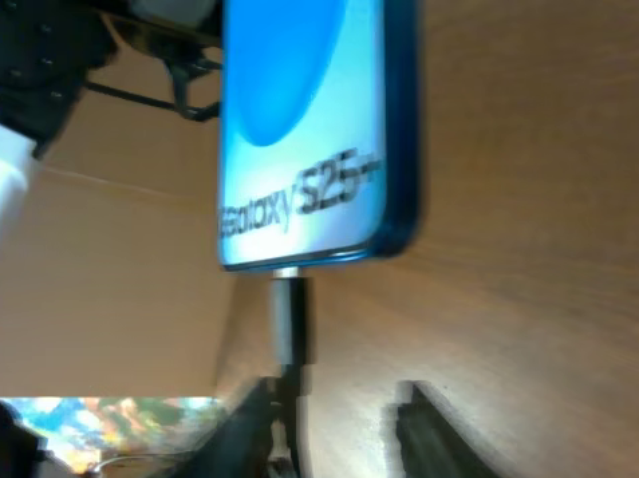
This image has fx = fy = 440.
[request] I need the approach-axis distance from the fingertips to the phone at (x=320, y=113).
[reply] 0.009 m
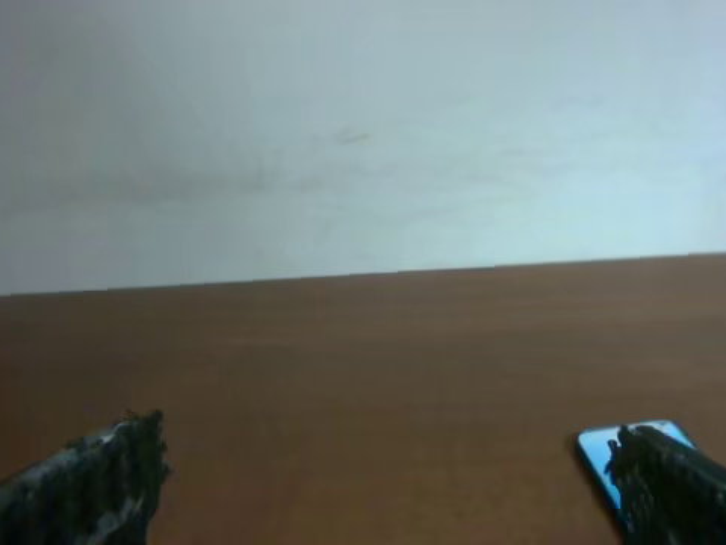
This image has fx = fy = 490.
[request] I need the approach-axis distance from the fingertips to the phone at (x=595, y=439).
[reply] 0.188 m
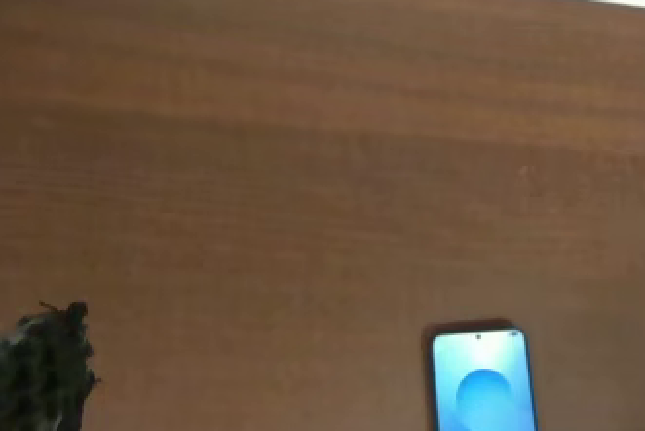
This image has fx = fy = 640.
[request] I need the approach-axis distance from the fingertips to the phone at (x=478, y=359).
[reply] 0.277 m
